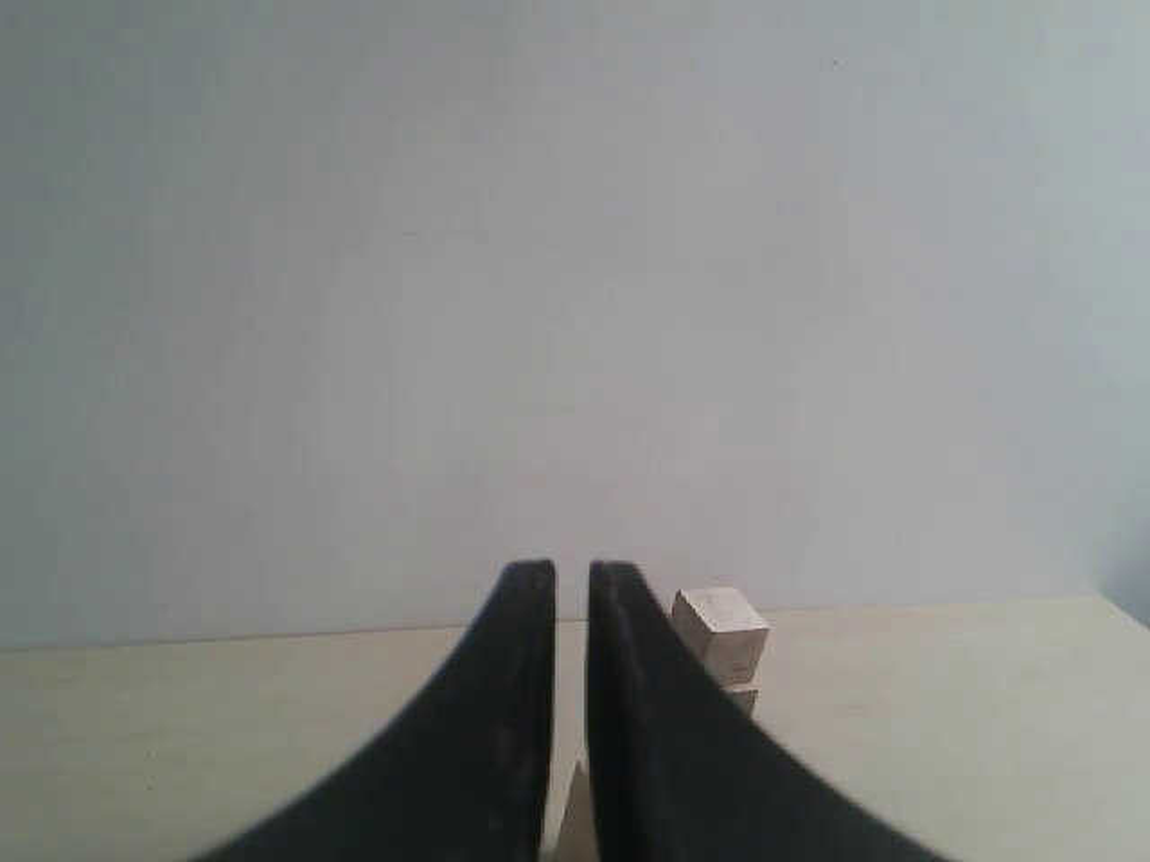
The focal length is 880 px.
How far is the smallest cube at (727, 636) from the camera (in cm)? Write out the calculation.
Actual size ~ 5.9 cm
Opposite edges: (689, 589), (756, 671)
Size in the image = sqrt((756 - 689)**2 + (671 - 589)**2) = 106 px
Depth = focal length * actual size / size in the image = 880 * 5.9 / 106 = 49.0 cm
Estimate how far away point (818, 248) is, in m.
0.739
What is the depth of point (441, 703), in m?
0.080
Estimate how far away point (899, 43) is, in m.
0.681
